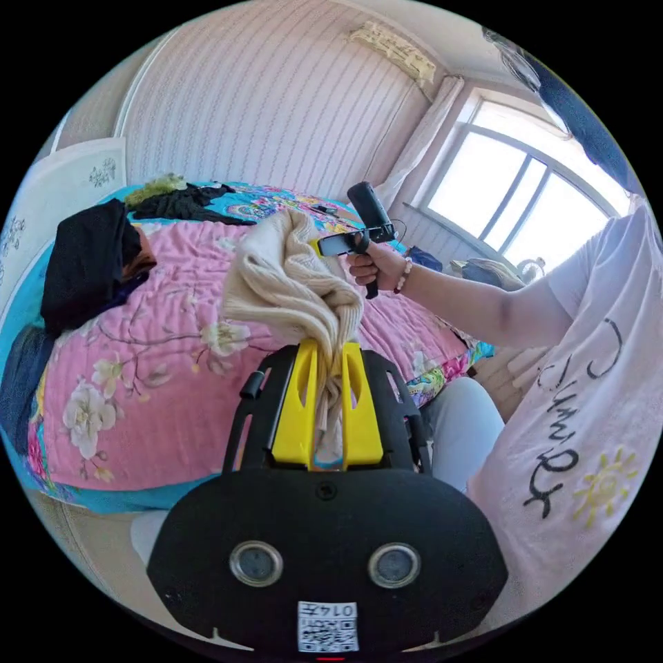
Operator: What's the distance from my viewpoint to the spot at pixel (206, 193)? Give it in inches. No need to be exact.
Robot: 32
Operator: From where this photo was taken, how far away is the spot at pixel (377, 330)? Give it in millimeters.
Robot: 537
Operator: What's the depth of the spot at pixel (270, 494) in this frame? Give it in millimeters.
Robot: 43
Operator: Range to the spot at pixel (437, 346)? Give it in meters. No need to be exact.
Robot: 0.61
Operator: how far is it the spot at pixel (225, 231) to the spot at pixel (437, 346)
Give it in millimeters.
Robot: 889
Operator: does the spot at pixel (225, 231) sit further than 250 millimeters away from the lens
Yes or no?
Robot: Yes.
